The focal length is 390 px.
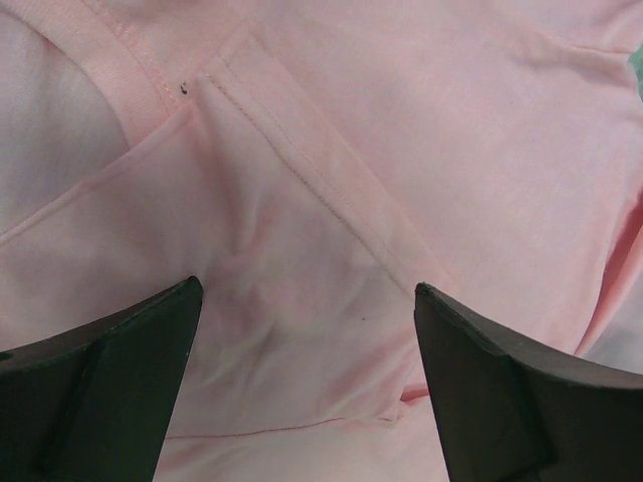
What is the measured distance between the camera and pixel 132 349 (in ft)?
0.325

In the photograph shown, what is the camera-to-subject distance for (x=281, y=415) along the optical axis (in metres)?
0.187

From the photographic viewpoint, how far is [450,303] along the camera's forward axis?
0.392 feet

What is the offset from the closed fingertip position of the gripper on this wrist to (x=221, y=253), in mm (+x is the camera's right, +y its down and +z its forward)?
(-31, -14, 0)

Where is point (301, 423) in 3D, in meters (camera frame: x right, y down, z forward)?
(-0.009, 0.089, 0.195)

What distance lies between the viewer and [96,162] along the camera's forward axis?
12.5cm

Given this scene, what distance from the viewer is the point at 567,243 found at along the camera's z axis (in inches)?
9.88

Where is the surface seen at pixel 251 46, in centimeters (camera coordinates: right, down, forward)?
(-2.3, -6.7, 13.4)

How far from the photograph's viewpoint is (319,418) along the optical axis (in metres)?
0.199

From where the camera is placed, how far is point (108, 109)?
0.400 feet

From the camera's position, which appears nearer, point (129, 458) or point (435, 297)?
point (129, 458)

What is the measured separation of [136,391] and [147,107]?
86mm

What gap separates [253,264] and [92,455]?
0.086m

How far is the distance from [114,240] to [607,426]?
0.444ft

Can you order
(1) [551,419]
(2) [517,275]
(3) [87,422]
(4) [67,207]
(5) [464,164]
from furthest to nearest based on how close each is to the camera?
(2) [517,275] → (5) [464,164] → (4) [67,207] → (3) [87,422] → (1) [551,419]

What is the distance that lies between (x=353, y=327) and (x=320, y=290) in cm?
3.0

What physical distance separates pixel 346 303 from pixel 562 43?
6.66 inches

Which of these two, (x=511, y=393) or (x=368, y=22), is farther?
(x=368, y=22)

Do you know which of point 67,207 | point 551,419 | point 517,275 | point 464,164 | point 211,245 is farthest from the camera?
point 517,275

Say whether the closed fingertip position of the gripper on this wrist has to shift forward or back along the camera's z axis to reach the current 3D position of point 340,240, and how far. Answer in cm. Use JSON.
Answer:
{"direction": "forward", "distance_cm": 2.3}

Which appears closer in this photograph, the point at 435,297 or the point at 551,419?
the point at 551,419

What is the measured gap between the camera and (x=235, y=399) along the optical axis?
17.0 cm

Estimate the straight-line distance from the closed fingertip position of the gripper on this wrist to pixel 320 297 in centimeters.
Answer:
3.0

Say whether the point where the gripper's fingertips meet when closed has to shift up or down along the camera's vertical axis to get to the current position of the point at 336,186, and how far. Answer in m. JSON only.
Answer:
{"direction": "up", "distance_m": 0.042}

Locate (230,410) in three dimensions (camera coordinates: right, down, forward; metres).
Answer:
(-0.039, 0.073, 0.170)

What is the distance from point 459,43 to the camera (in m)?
0.169

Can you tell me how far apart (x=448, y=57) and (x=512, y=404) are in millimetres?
148
